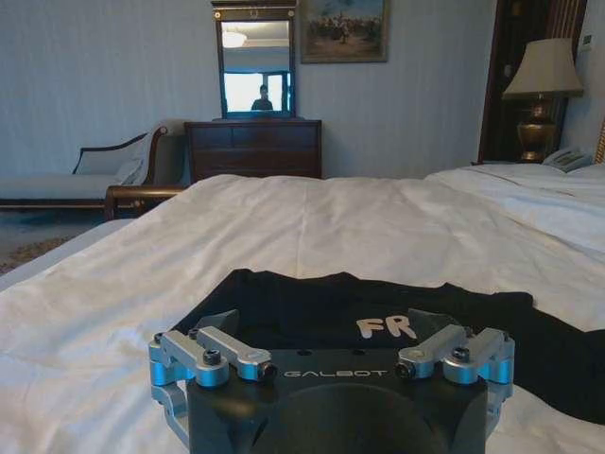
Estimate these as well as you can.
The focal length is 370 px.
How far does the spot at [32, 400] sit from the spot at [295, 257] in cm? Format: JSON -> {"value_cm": 47}
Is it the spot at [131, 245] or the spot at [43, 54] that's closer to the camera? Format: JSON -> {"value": "spot at [131, 245]"}
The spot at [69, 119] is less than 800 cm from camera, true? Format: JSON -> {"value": true}
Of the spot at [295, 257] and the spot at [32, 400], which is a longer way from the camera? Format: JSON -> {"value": "spot at [295, 257]"}
